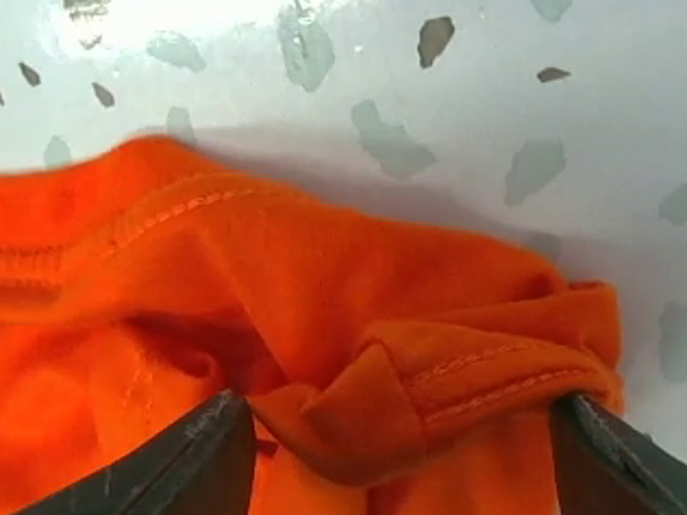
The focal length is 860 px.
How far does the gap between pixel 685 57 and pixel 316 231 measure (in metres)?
0.074

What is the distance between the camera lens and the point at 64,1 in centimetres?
19.2

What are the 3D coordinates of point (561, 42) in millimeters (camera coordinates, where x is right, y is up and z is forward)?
(40, 39, 156)

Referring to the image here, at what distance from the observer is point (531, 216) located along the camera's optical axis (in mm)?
169

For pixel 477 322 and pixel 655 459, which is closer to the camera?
pixel 655 459

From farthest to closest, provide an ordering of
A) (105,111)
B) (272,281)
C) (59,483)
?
1. (59,483)
2. (105,111)
3. (272,281)

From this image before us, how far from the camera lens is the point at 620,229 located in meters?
0.163

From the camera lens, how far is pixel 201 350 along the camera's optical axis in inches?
7.50

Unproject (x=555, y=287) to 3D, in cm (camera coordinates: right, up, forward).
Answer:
(4.1, -0.6, 16.3)

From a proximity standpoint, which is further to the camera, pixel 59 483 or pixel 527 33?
pixel 59 483

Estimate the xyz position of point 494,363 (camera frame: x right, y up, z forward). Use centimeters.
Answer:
(2.6, -1.8, 14.5)

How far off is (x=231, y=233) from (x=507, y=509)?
3.18 inches

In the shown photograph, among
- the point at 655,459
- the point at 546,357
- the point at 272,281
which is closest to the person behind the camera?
the point at 655,459

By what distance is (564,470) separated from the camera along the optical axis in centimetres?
13.3

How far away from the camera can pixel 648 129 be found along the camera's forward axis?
0.155 meters

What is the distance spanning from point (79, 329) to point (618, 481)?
139 mm

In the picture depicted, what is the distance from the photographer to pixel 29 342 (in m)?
0.210

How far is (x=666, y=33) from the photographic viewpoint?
0.149m

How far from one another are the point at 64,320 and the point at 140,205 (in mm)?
36

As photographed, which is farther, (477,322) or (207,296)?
(207,296)

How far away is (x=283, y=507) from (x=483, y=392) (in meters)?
0.061

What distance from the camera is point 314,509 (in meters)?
0.179

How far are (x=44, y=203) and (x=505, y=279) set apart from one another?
11.0 cm
